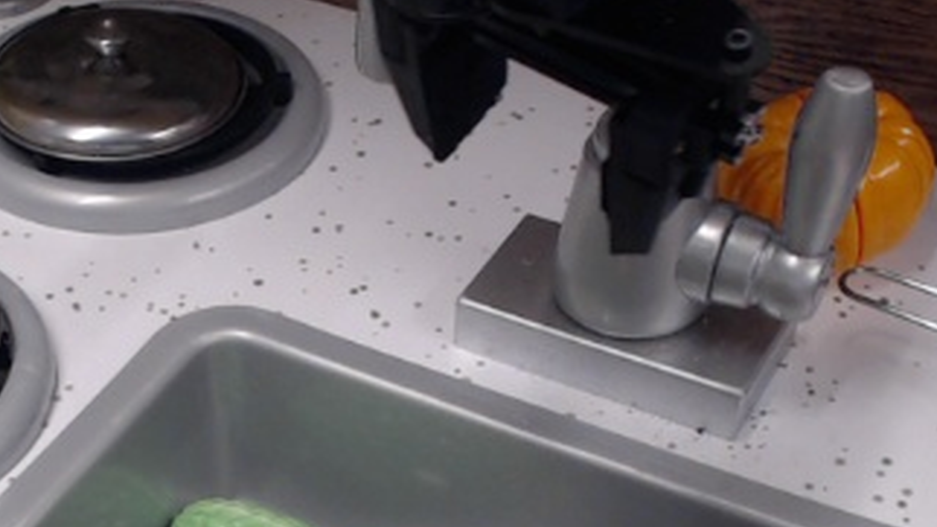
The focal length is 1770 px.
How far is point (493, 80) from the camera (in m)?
0.427
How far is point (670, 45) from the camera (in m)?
0.347
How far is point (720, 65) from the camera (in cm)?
34.3
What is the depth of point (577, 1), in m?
0.351
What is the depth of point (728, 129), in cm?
35.8
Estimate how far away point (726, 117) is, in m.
0.358
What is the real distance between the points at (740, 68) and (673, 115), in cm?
1.9
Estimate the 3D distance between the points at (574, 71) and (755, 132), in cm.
4.1
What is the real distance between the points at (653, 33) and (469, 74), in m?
0.074
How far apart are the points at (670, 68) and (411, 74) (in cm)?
6.8
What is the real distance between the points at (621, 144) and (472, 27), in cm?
4.7
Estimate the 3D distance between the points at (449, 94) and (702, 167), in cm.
6.1
